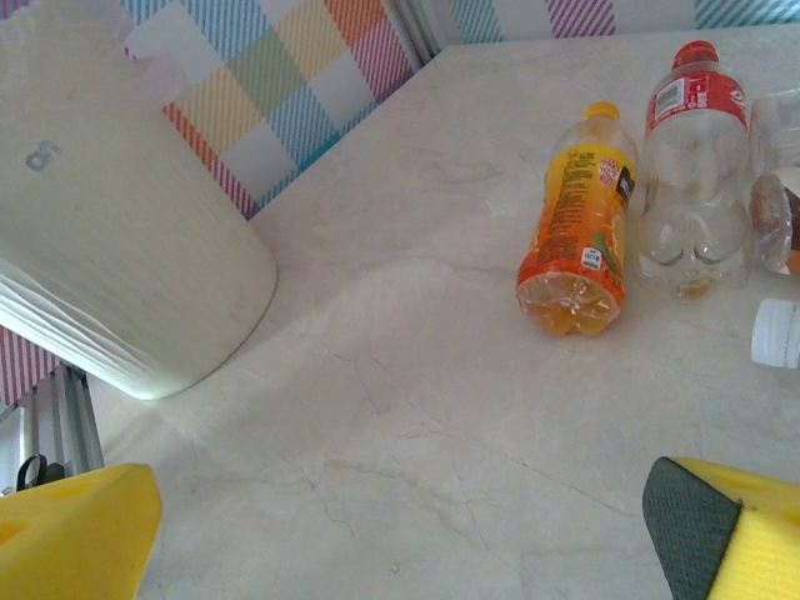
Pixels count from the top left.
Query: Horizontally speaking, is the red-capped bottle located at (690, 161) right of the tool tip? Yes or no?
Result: yes
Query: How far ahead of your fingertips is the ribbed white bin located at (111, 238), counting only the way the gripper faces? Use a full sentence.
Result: The forward distance from the fingertips along the gripper's axis to the ribbed white bin located at (111, 238) is 29.8 cm.
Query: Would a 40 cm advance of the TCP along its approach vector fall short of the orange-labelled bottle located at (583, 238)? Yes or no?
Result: no
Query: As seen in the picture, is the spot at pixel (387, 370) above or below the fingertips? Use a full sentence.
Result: In the picture, the spot at pixel (387, 370) is above the fingertips.
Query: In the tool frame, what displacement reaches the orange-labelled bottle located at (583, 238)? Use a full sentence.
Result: Move the gripper 11.0 cm right, 2.2 cm down and 21.0 cm forward.
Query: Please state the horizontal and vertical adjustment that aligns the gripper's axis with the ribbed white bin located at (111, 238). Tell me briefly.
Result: Move 22.6 cm left and 5.2 cm down.
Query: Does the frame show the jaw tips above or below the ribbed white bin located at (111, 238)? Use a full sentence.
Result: In the frame, the jaw tips are below the ribbed white bin located at (111, 238).
